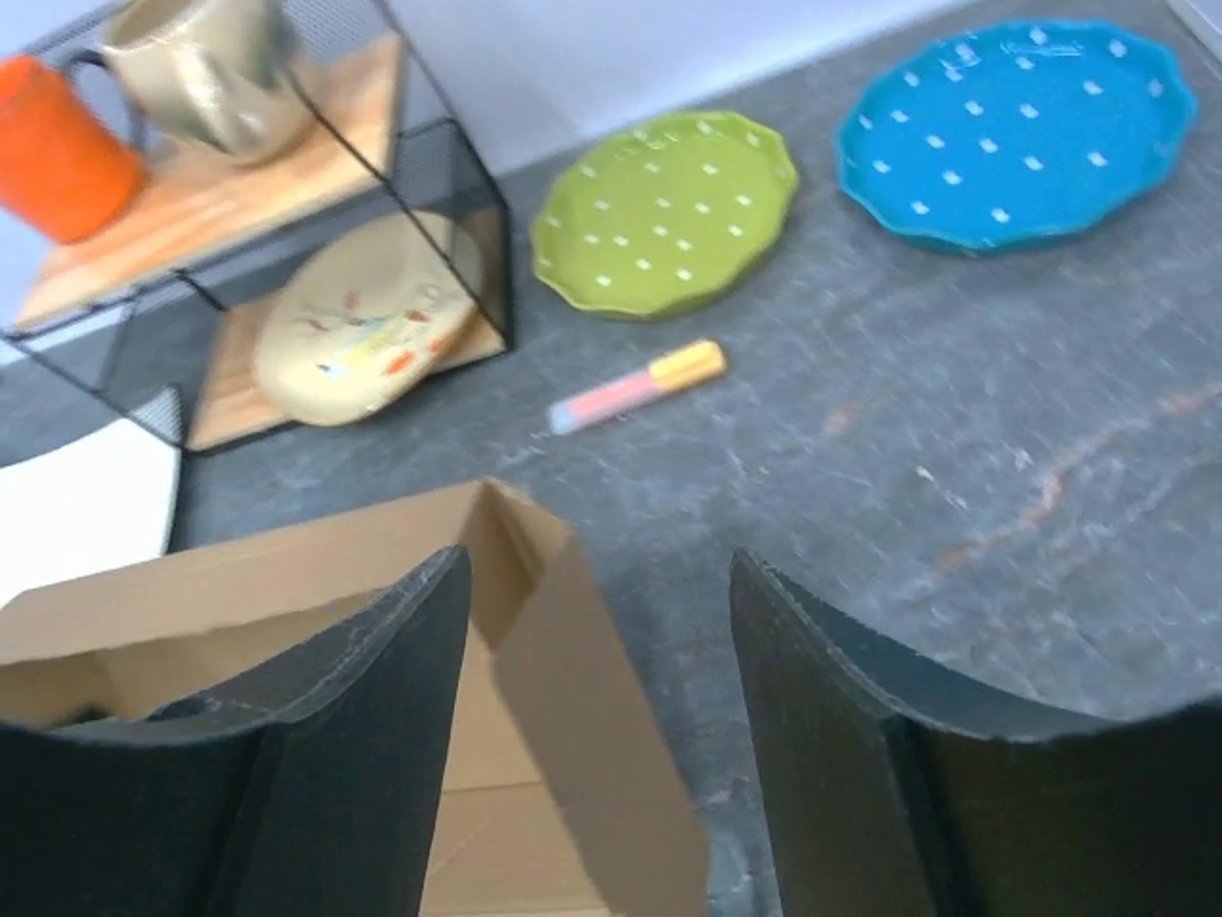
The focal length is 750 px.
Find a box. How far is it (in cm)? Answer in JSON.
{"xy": [566, 816], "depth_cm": 22.2}
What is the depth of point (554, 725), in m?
0.225
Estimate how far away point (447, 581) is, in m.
0.127
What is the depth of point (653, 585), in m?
0.417
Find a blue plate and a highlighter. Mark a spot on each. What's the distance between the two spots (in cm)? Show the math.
Blue plate: pixel (1016, 132), depth ≈ 46.8 cm
Highlighter: pixel (694, 363), depth ≈ 46.1 cm
Difference across the image ≈ 25.4 cm
Depth difference = 46.8 - 46.1 = 0.7 cm
Distance = sqrt(difference across the image^2 + depth difference^2) = sqrt(25.4^2 + 0.7^2) = 25.4 cm
